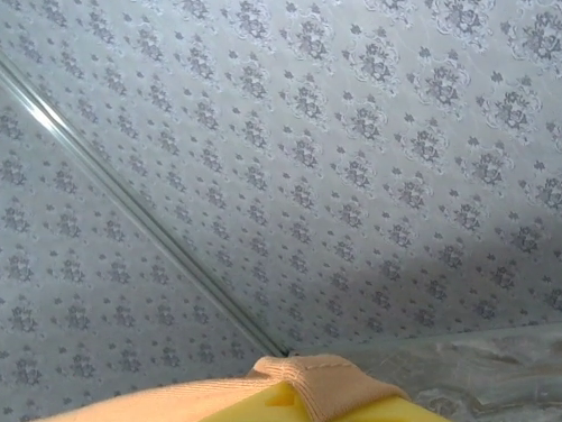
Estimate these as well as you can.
Operator: Find the distance between the spot at (x=450, y=268) and the camera. I need it in centimeters. A rough figure will do.
Robot: 69 centimeters
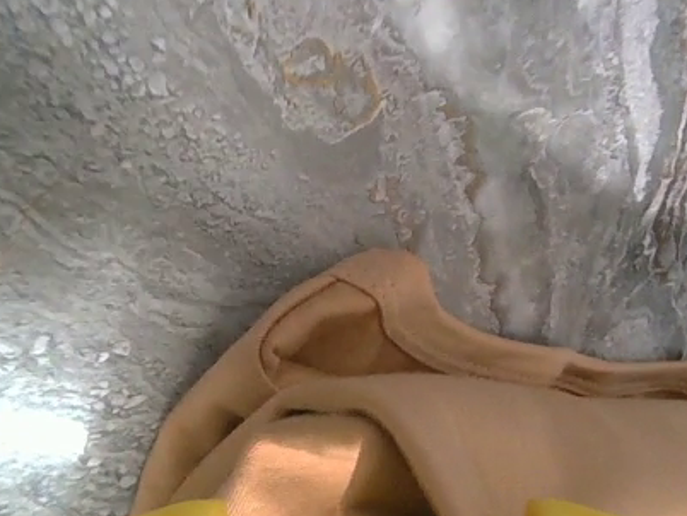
Operator: Find the distance between the spot at (x=475, y=207) and the camera. I need it in centimeters. A rough figure will do.
Robot: 15 centimeters
